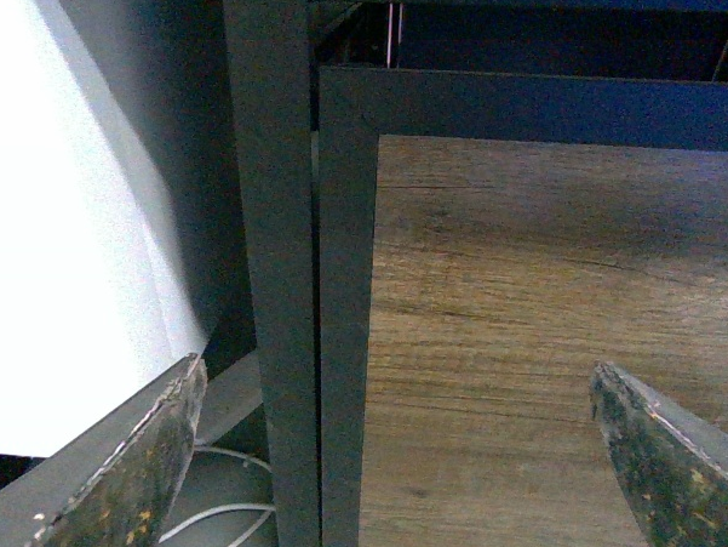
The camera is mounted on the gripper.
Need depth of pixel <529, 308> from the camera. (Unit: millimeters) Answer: 279
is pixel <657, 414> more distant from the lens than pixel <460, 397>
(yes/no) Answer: no
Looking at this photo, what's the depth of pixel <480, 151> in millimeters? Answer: 231
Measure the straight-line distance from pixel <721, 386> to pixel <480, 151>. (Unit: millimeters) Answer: 219
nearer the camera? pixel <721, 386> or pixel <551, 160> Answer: pixel <551, 160>
